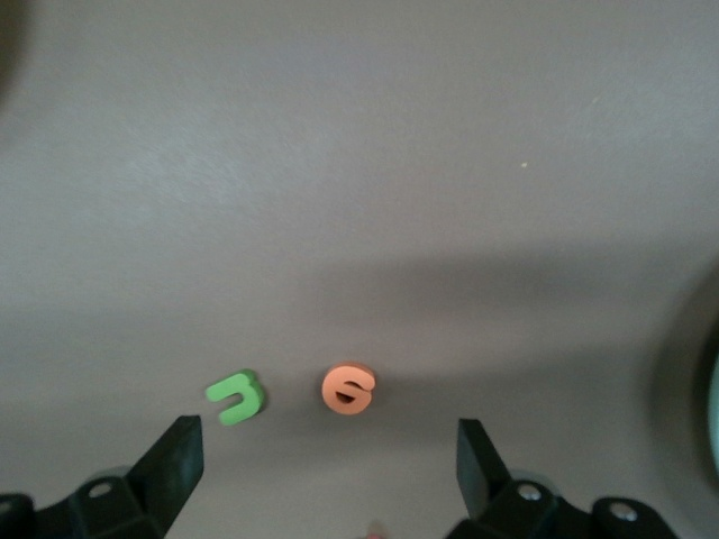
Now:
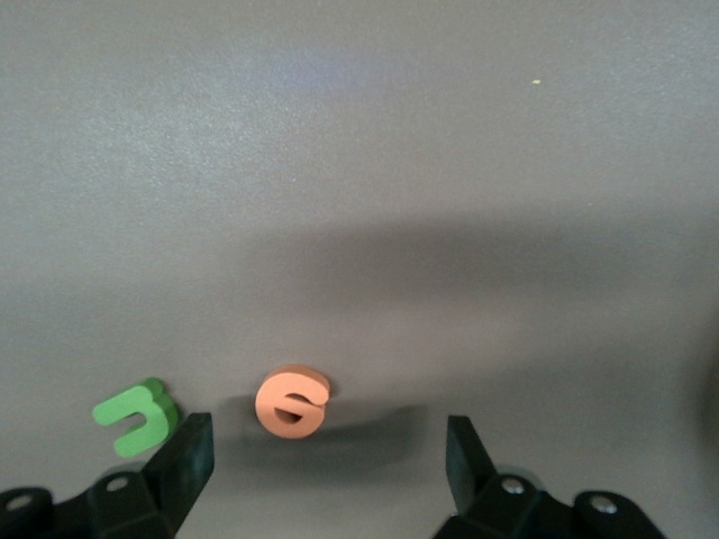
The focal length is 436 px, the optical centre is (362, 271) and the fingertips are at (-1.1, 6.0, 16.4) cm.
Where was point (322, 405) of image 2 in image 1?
[370, 390]
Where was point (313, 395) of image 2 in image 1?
[363, 383]
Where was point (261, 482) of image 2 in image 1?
[324, 447]
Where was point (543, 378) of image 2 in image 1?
[533, 375]
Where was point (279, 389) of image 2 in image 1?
[339, 378]
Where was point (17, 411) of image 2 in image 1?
[151, 390]
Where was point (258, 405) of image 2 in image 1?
[324, 390]
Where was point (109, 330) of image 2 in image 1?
[217, 334]
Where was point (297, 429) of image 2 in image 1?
[351, 407]
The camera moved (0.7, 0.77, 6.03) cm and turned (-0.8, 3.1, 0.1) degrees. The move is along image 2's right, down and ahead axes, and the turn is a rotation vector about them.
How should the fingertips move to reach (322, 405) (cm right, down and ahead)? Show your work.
In image 1: (370, 390)
Lens distortion: small
With the camera's turn undone = (370, 390) rotated by (0.8, -3.1, -0.1) degrees = (347, 384)
Parallax in x = 347 - 322 = 25 px
Pixels from centre = 347 - 362 = -15 px
Depth = (focal length * move right - pixels from centre * move ahead) / parallax = (436 * 0.7 - (-15) * 6.03) / 25 = (305.2 - (-90.45)) / 25 = 395.65 / 25 = 15.8 cm
Right of the camera = (x - centre x) * depth / focal length = (322 - 362) * 15.8 / 436 = -1.4 cm
Down from the camera = (y - centre y) * depth / focal length = (405 - 271) * 15.8 / 436 = 4.9 cm
From the fingertips = (right, down, depth) - fingertips = (-1.4, 4.9, 15.8) - (-1.1, 6.0, 16.4) = (-0.3, -1.1, -0.6) cm
If I closed now, would that point be between the fingertips? maybe
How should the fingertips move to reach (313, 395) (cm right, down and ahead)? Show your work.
In image 1: (363, 383)
Lens distortion: small
With the camera's turn undone = (363, 383) rotated by (0.8, -3.1, -0.1) degrees = (340, 377)
Parallax in x = 340 - 313 = 27 px
Pixels from centre = 340 - 362 = -22 px
Depth = (focal length * move right - pixels from centre * move ahead) / parallax = (436 * 0.7 - (-22) * 6.03) / 27 = (305.2 - (-132.66)) / 27 = 437.86 / 27 = 16.2 cm
Right of the camera = (x - centre x) * depth / focal length = (313 - 362) * 16.2 / 436 = -1.8 cm
Down from the camera = (y - centre y) * depth / focal length = (395 - 271) * 16.2 / 436 = 4.6 cm
From the fingertips = (right, down, depth) - fingertips = (-1.8, 4.6, 16.2) - (-1.1, 6.0, 16.4) = (-0.7, -1.4, -0.2) cm
If I closed now, would that point be between the fingertips? maybe
